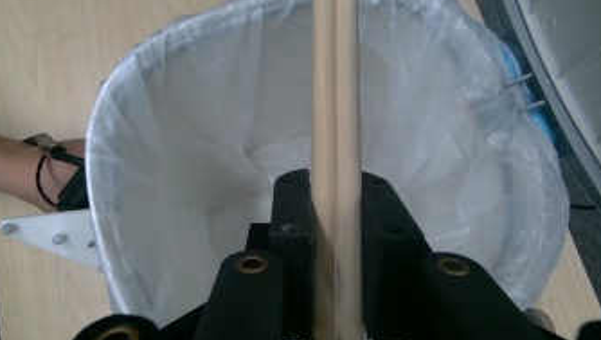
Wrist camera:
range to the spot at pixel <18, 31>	422 millimeters.
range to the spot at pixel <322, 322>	83 millimeters.
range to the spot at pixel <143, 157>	197 millimeters.
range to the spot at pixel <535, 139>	187 millimeters.
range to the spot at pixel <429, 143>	239 millimeters.
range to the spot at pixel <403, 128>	248 millimeters.
